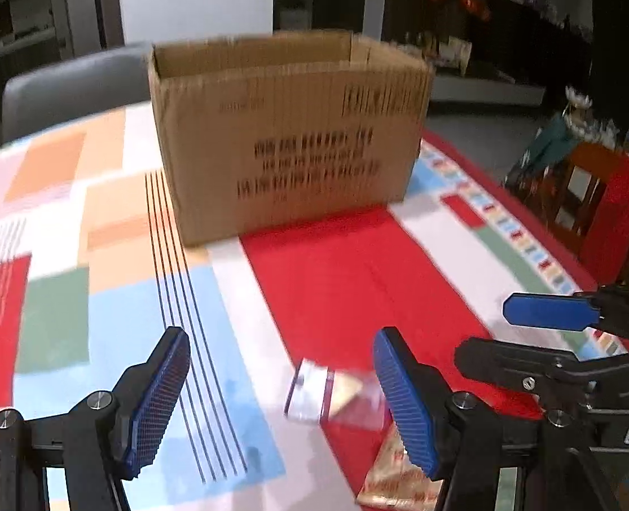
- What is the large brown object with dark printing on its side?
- It is a cardboard box.
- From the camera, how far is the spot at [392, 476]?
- 0.16 meters
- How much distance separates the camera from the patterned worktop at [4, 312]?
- 0.22 meters
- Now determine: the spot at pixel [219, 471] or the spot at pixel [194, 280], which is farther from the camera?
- the spot at pixel [194, 280]
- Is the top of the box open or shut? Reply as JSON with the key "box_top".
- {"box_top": "open"}
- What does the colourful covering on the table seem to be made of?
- It seems to be made of cloth.
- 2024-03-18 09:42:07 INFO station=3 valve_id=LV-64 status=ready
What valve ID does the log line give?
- The valve ID is LV-64.
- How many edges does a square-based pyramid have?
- A square-based pyramid has eight edges.
